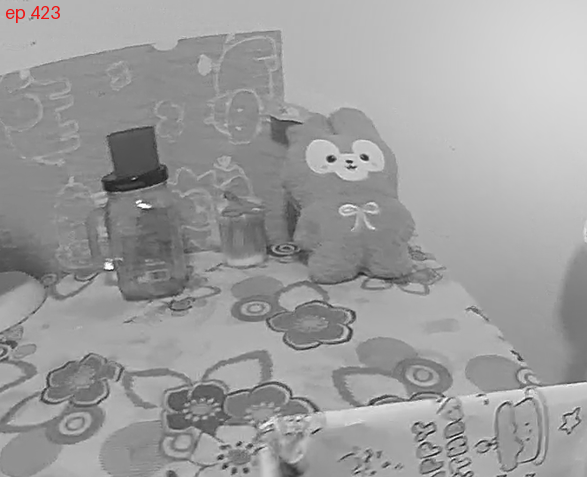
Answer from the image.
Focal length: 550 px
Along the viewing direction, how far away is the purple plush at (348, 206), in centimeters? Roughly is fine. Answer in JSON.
{"value_cm": 59}
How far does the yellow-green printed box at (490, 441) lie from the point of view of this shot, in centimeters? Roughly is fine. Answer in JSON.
{"value_cm": 24}
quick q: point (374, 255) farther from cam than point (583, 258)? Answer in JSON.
{"value": false}
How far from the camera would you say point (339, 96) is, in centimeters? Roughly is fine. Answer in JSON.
{"value_cm": 69}
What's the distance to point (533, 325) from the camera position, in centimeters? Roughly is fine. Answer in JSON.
{"value_cm": 84}
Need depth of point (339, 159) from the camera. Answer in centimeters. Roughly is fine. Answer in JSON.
{"value_cm": 62}
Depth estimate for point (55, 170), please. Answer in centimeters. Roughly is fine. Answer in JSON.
{"value_cm": 66}
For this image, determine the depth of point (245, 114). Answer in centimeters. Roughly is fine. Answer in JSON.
{"value_cm": 68}
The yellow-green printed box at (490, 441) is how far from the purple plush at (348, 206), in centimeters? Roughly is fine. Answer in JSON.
{"value_cm": 38}
